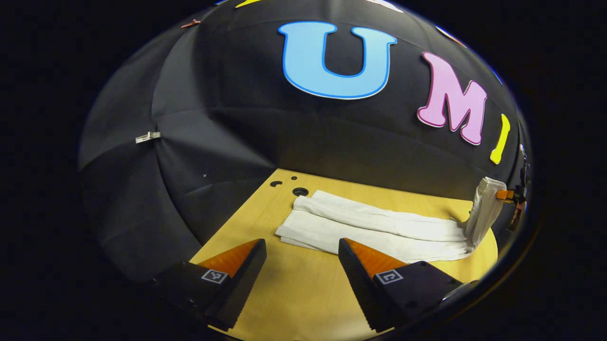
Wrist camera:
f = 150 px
Operator: Relative to the camera, is the point at (214, 266) nearer than the point at (274, 81)?
A: No B: Yes
Robot: B
Operator: Camera-to-point at (324, 234) range?
A: 350 millimeters B: 172 millimeters C: 246 millimeters
Robot: A
Operator: From the viewpoint of this shot, is the point at (335, 70) under 500 millimeters away?
A: Yes B: No
Robot: A
Operator: How far back from the lens is the point at (232, 146)?
A: 3798 millimeters B: 1008 millimeters C: 1956 millimeters D: 519 millimeters
Robot: D
